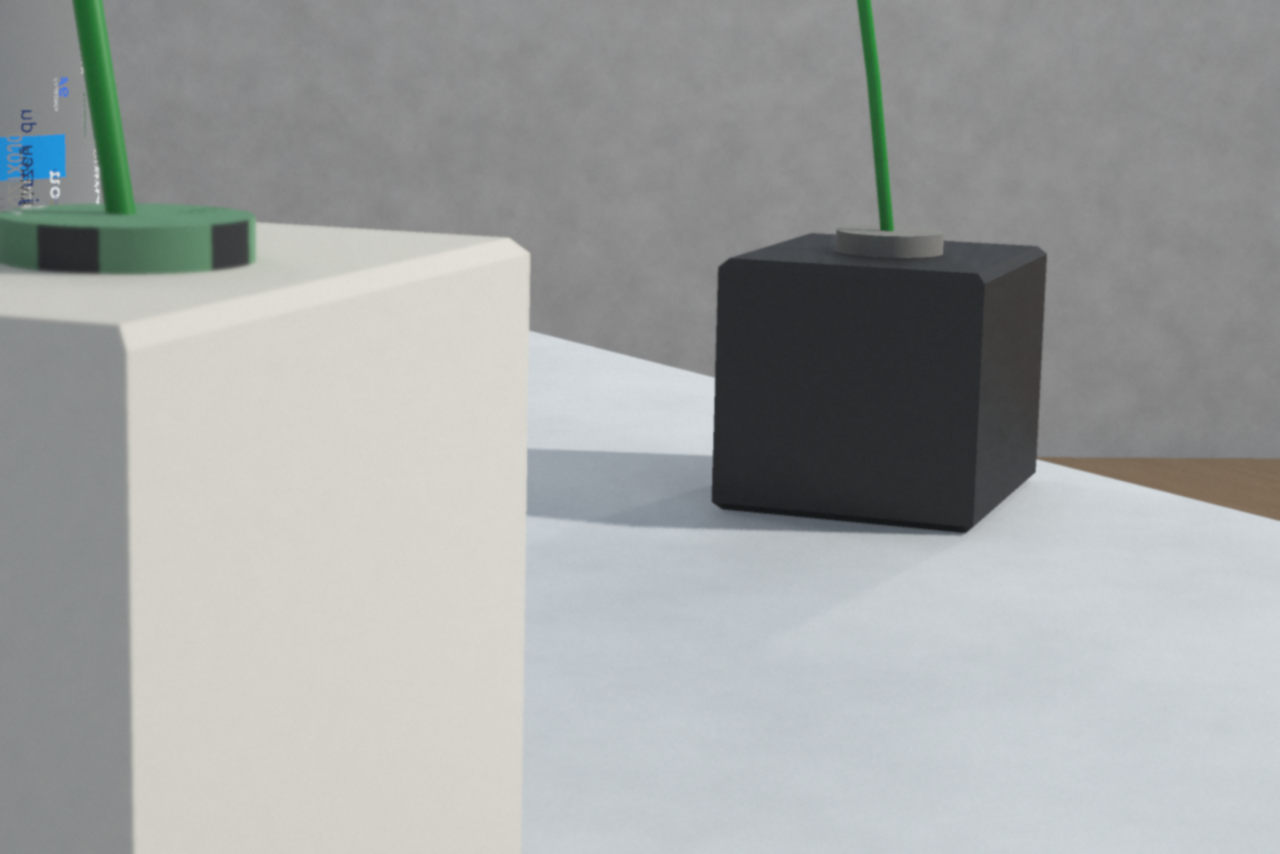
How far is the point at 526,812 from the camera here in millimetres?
367

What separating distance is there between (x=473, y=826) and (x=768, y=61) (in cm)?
393.3

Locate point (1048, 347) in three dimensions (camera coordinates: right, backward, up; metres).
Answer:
(0.705, -4.307, 0.137)

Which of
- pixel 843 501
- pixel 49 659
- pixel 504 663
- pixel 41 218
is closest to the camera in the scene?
pixel 49 659

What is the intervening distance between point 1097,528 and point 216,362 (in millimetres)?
363

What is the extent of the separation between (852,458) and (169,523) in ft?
1.135

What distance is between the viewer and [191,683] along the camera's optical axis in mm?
239

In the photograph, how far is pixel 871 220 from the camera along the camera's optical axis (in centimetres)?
424.1

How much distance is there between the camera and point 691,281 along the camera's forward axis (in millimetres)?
4232

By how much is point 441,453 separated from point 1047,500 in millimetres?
334

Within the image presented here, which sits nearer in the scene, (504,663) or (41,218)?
(41,218)

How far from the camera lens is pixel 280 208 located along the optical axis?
13.613 ft

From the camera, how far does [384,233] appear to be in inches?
12.18

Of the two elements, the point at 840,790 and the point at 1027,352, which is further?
the point at 1027,352

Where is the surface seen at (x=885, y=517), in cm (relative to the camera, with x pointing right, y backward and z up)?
(5.6, -56.5, -2.1)

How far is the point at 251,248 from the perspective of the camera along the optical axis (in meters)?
0.274

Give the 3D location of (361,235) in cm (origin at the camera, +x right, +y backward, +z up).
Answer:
(-3.4, -30.6, 2.4)

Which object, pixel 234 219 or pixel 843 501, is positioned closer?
pixel 234 219

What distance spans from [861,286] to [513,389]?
0.261 meters

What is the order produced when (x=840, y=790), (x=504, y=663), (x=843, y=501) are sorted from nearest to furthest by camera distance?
(x=504, y=663) → (x=840, y=790) → (x=843, y=501)

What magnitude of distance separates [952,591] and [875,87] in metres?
0.137

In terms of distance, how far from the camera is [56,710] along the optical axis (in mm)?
232

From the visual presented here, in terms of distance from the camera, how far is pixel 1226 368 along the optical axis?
14.246ft
